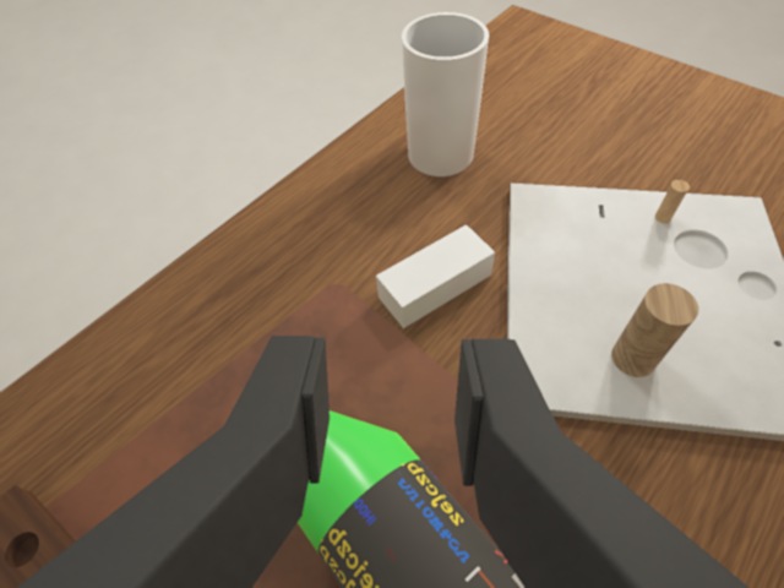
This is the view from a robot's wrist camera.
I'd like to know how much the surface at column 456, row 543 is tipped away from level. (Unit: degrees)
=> approximately 29 deg
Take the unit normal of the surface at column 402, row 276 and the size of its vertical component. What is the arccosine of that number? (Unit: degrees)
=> approximately 0 deg
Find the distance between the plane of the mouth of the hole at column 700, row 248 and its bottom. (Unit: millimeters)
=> approximately 4 mm
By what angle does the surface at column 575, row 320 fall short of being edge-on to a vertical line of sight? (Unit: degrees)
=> approximately 90 deg
